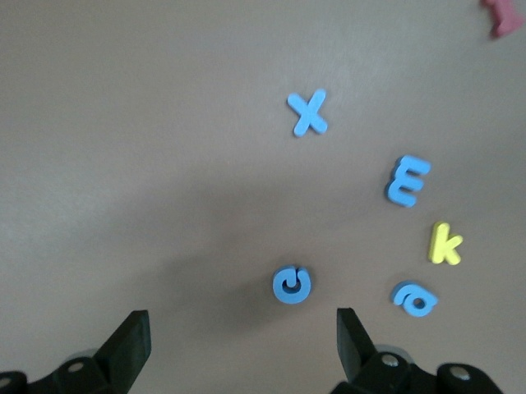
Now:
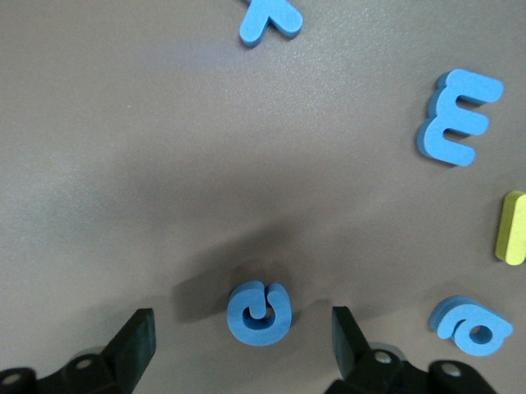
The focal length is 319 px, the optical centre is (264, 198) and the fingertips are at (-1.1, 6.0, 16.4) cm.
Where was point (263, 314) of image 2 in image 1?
[294, 285]
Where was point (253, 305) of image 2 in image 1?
[289, 279]
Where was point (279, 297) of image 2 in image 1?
[304, 275]
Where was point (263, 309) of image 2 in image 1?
[294, 281]
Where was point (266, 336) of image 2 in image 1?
[295, 297]
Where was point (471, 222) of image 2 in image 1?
[414, 237]
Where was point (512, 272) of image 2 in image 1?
[436, 267]
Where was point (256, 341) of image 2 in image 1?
[289, 300]
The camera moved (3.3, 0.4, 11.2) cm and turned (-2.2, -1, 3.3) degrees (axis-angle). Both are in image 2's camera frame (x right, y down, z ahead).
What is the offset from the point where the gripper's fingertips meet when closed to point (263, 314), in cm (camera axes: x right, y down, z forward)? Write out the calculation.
Match in image 1: (294, 285)
Lens distortion: small
With the camera's turn undone = (294, 285) rotated by (2.2, 1, -3.3) degrees = (304, 270)
Disparity in y = 270 − 314 = -44 px
Pixels from centre = 270 − 198 = 72 px
Depth = (focal length × move down − pixels from centre × move ahead) / disparity = (319 × 0.4 − 72 × 11.2) / (-44) = (127.6 − 806.4) / (-44) = -678.8 / (-44) = 15.4 cm
Right of the camera = (x − centre x) × depth / focal length = (263 − 264) × 15.4 / 319 = 0.0 cm
Down from the camera = (y − centre y) × depth / focal length = (314 − 198) × 15.4 / 319 = 5.6 cm
Offset = (right, down, depth) − fingertips = (0.0, 5.6, 15.4) − (-1.1, 6.0, 16.4) = (1.1, -0.4, -1.0) cm
Between the fingers? yes
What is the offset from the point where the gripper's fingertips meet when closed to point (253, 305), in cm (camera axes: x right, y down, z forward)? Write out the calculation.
Match in image 1: (289, 279)
Lens distortion: small
With the camera's turn undone = (289, 279) rotated by (2.2, 1, -3.3) degrees = (299, 264)
Disparity in x = 299 − 253 = 46 px
Pixels from centre = 299 − 264 = 35 px
Depth = (focal length × move right − pixels from centre × move ahead) / disparity = (319 × 3.3 − 35 × 11.2) / 46 = (1052.7 − 392) / 46 = 660.7 / 46 = 14.4 cm
Right of the camera = (x − centre x) × depth / focal length = (253 − 264) × 14.4 / 319 = -0.5 cm
Down from the camera = (y − centre y) × depth / focal length = (305 − 198) × 14.4 / 319 = 4.8 cm
Offset = (right, down, depth) − fingertips = (-0.5, 4.8, 14.4) − (-1.1, 6.0, 16.4) = (0.6, -1.2, -2.0) cm
Between the fingers? maybe
